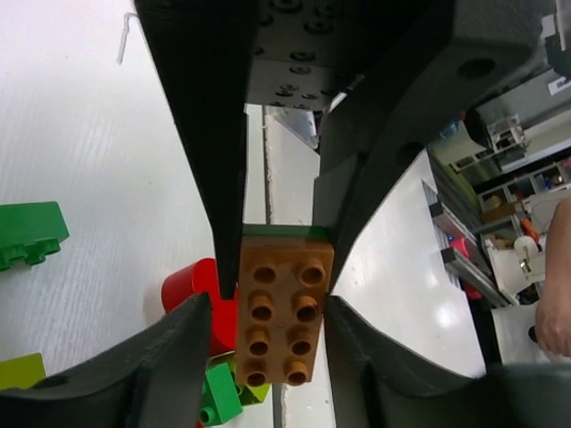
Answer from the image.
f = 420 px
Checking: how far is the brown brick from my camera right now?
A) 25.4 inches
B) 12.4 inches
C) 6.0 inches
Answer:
C
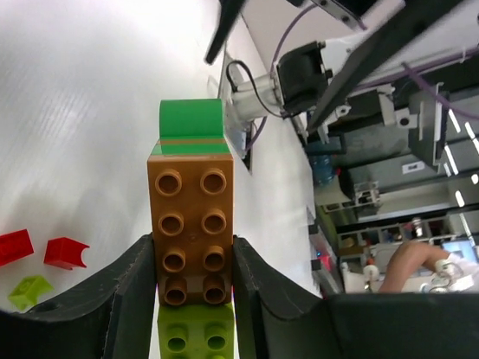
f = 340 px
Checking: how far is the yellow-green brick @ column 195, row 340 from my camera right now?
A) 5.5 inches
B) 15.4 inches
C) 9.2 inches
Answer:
A
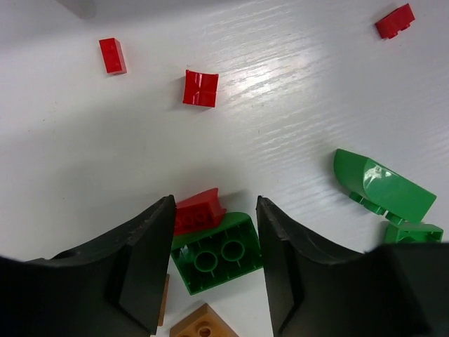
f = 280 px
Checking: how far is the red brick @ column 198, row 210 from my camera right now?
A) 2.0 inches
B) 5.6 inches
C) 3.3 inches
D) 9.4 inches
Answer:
B
